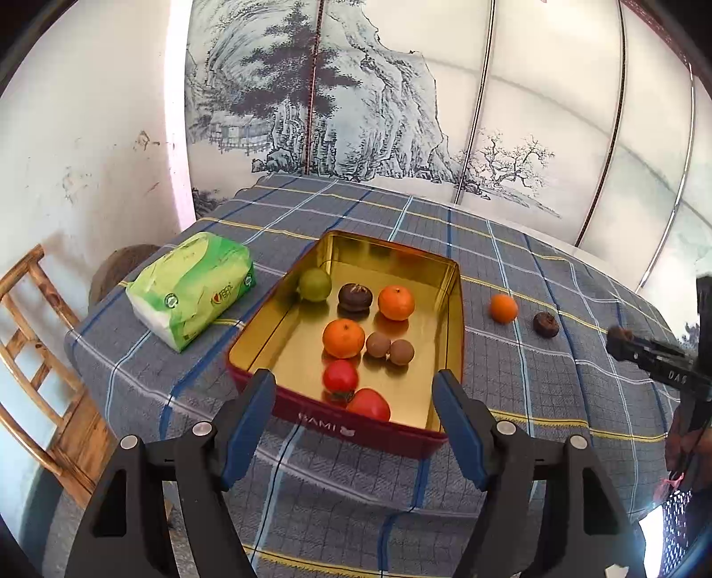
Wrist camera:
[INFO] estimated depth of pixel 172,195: 0.875 m.
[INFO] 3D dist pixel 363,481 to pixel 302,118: 0.885 m.
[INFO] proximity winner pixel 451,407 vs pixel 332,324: Pixel 451,407.
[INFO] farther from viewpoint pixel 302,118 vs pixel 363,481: Pixel 302,118.
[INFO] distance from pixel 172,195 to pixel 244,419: 1.163 m.
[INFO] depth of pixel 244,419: 0.076 m.
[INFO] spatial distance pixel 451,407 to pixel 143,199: 1.109 m.
